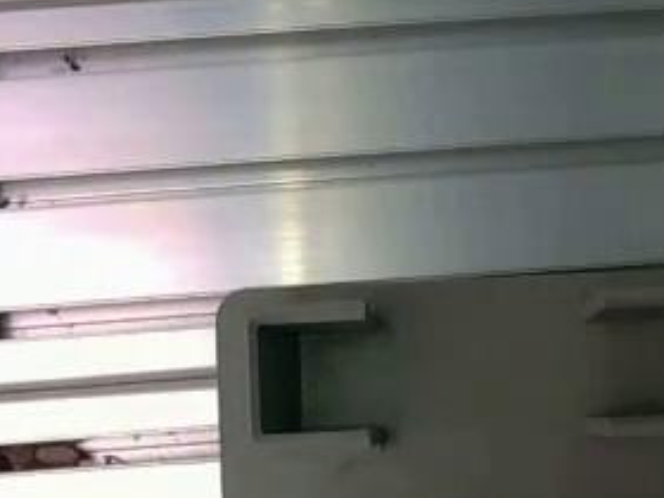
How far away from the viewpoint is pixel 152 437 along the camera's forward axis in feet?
0.945

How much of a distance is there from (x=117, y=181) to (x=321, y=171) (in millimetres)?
62

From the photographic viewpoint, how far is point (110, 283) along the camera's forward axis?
0.295 metres

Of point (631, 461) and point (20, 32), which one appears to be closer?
point (631, 461)

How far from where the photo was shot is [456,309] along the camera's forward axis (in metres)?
0.275

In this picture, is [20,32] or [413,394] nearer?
[413,394]

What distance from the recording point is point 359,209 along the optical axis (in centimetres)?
28.8

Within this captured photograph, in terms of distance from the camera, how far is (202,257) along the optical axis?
0.959 feet

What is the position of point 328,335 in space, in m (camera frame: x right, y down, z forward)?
(-0.001, 0.026, 0.279)

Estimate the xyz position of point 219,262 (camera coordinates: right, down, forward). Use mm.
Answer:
(-33, 4, 291)

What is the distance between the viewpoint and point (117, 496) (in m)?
0.285

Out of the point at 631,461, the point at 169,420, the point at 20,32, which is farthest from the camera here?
the point at 20,32

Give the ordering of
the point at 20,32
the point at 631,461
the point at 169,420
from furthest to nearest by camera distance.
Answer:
the point at 20,32, the point at 169,420, the point at 631,461

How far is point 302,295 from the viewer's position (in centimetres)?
28.4

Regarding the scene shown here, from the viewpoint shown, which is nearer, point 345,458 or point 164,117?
point 345,458

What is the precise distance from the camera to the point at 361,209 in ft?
0.945

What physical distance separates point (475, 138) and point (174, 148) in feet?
0.300

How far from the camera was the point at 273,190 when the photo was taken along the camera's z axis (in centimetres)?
29.3

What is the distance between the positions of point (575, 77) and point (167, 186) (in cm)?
12.9

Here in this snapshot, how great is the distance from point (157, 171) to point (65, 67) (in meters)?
0.045

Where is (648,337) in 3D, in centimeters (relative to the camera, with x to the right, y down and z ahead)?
(9.3, 2.6, 26.6)

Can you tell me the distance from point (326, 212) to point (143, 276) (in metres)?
0.058

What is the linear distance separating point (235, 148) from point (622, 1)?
127mm
